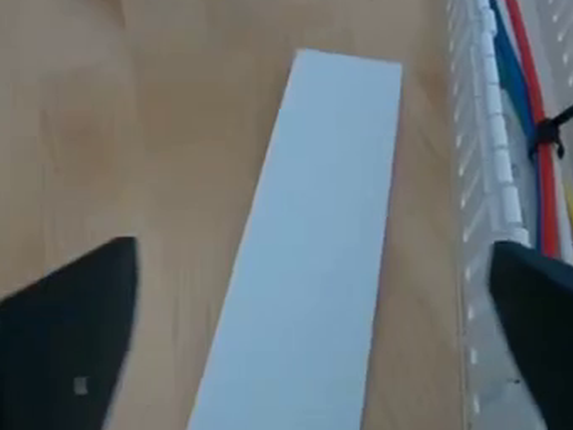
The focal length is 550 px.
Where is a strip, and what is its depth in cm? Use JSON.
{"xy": [279, 398], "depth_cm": 17.7}
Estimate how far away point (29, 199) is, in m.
0.225
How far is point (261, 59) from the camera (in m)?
0.270
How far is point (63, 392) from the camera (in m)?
0.072
